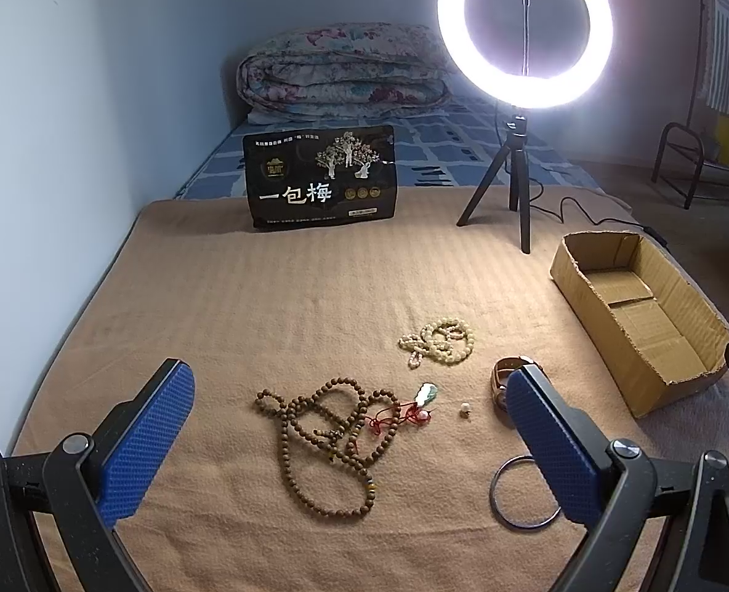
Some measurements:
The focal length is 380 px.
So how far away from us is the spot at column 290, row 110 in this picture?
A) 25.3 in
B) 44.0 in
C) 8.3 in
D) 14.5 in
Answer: B
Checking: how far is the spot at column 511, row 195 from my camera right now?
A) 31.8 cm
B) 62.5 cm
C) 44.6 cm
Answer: B
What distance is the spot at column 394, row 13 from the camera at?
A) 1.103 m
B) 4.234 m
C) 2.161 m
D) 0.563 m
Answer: A
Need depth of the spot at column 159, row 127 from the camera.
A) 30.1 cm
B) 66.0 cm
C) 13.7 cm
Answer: B
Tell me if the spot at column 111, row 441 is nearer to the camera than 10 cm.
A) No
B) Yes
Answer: B
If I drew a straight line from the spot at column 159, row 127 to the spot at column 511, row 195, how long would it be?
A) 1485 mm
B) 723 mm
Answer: B
